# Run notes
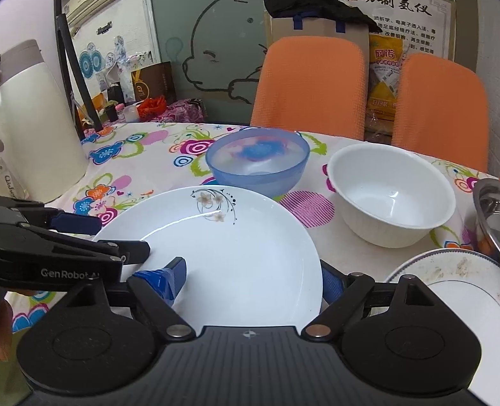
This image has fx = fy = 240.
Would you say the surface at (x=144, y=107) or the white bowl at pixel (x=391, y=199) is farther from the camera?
the surface at (x=144, y=107)

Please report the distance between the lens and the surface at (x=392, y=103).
832 mm

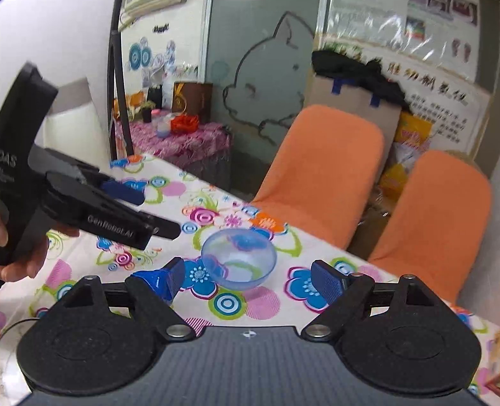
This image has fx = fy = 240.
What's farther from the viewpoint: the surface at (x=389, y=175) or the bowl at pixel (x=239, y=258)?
the surface at (x=389, y=175)

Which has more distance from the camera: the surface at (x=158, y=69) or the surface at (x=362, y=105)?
the surface at (x=158, y=69)

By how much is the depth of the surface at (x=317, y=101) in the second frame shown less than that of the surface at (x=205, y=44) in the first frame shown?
233 mm

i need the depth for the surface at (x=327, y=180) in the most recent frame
755 mm

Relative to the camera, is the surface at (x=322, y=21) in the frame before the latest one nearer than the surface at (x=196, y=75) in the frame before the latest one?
yes

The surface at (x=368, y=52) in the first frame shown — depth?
723 mm

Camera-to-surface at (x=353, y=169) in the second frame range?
692 mm

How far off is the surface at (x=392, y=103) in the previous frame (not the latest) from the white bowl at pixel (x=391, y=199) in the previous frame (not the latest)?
896 mm

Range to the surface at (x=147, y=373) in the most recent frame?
38 mm

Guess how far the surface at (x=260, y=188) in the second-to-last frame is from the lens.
197 mm

